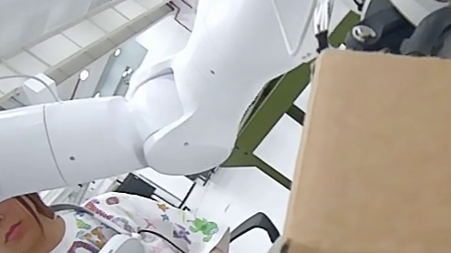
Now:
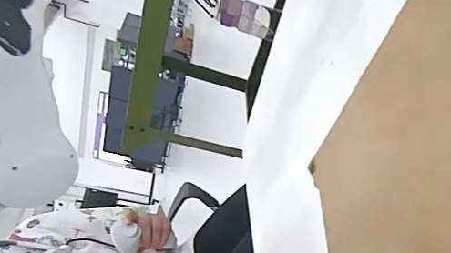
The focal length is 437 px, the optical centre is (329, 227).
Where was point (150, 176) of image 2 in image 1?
[191, 184]
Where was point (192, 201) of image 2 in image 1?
[259, 231]
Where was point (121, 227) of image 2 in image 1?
[197, 231]
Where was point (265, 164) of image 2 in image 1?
hidden
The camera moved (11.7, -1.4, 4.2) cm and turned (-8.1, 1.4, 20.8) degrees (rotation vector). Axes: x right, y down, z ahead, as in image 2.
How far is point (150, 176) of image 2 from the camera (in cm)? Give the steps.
In image 1: (191, 184)
Lens distortion: small
With the camera's turn undone = (191, 184) rotated by (8.1, -1.4, -20.8) degrees = (159, 177)
Disparity in x = 159 - 150 = 9 px, too small to triangulate
Estimated depth ≈ 475.1 cm
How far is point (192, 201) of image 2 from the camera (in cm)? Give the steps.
In image 1: (259, 231)
Lens distortion: small
With the camera's turn undone = (259, 231) rotated by (8.1, -1.4, -20.8) degrees = (243, 197)
Disparity in x = 243 - 192 = 51 px
Pixels from centre = 243 - 329 = -86 px
Depth = (focal length × move right - pixels from centre × move ahead) / disparity = (437 × 11.7 - (-86) × 4.2) / 51 = (5112.9 - (-361.2)) / 51 = 5474.1 / 51 = 107.3 cm
